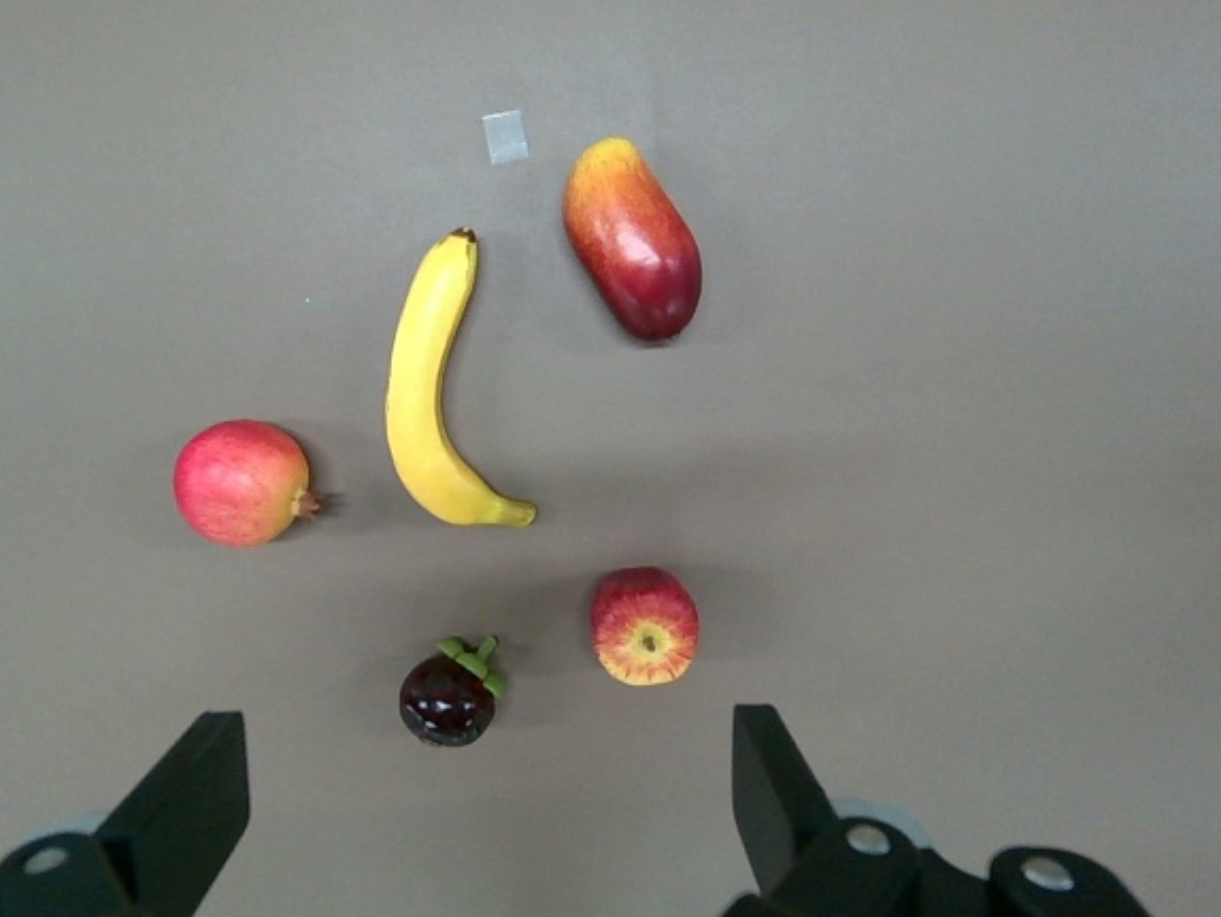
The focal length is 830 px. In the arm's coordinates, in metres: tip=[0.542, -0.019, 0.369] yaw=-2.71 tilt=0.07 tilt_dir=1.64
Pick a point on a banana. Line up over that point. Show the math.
Banana: at (439, 479)
Where the gripper would land: (545, 423)
Offset right in the image ≈ -0.064 m
Offset up in the image ≈ -0.028 m
Image right, in the arm's axes = (cos(yaw), sin(yaw)) = (cos(-2.71), sin(-2.71)) = (-0.908, -0.418)
Image up, in the arm's axes = (-sin(yaw), cos(yaw)) = (0.418, -0.908)
Move = offset right × image right + offset up × image up = -0.064 × (-0.908, -0.418) + (-0.028) × (0.418, -0.908) = (0.046, 0.052) m
New position = tip + move = (0.542, -0.019) + (0.046, 0.052) = (0.588, 0.033) m
Length of the move = √(0.046² + 0.052²) = 0.069 m
Lined up before the move (within 0.02 m)? 0.069 ≥ 0.02, so no
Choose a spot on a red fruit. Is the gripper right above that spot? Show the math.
Red fruit: at (239, 479)
Where the gripper would land: (545, 423)
Offset right in the image ≈ -0.177 m
Offset up in the image ≈ -0.020 m
Image right, in the arm's axes = (cos(yaw), sin(yaw)) = (cos(-2.71), sin(-2.71)) = (-0.908, -0.418)
Image up, in the arm's axes = (-sin(yaw), cos(yaw)) = (0.418, -0.908)
Move = offset right × image right + offset up × image up = -0.177 × (-0.908, -0.418) + (-0.020) × (0.418, -0.908) = (0.152, 0.092) m
New position = tip + move = (0.542, -0.019) + (0.152, 0.092) = (0.694, 0.073) m
Length of the move = √(0.152² + 0.092²) = 0.178 m
Lined up (within 0.02 m)? 0.178 ≥ 0.02, so no
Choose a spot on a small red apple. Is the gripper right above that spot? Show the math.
Small red apple: at (647, 624)
Where the gripper would land: (545, 423)
Offset right in the image ≈ 0.061 m
Offset up in the image ≈ -0.112 m
Image right, in the arm's axes = (cos(yaw), sin(yaw)) = (cos(-2.71), sin(-2.71)) = (-0.908, -0.418)
Image up, in the arm's axes = (-sin(yaw), cos(yaw)) = (0.418, -0.908)
Move = offset right × image right + offset up × image up = 0.061 × (-0.908, -0.418) + (-0.112) × (0.418, -0.908) = (-0.102, 0.076) m
New position = tip + move = (0.542, -0.019) + (-0.102, 0.076) = (0.440, 0.057) m
Length of the move = √((-0.102)² + 0.076²) = 0.127 m
Lined up (within 0.02 m)? 0.127 ≥ 0.02, so no
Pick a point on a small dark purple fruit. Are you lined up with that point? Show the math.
Small dark purple fruit: at (447, 694)
Where the gripper would land: (545, 423)
Offset right in the image ≈ -0.062 m
Offset up in the image ≈ -0.161 m
Image right, in the arm's axes = (cos(yaw), sin(yaw)) = (cos(-2.71), sin(-2.71)) = (-0.908, -0.418)
Image up, in the arm's axes = (-sin(yaw), cos(yaw)) = (0.418, -0.908)
Move = offset right × image right + offset up × image up = -0.062 × (-0.908, -0.418) + (-0.161) × (0.418, -0.908) = (-0.011, 0.172) m
New position = tip + move = (0.542, -0.019) + (-0.011, 0.172) = (0.531, 0.153) m
Length of the move = √((-0.011)² + 0.172²) = 0.172 m
Lined up (within 0.02 m)? 0.172 ≥ 0.02, so no
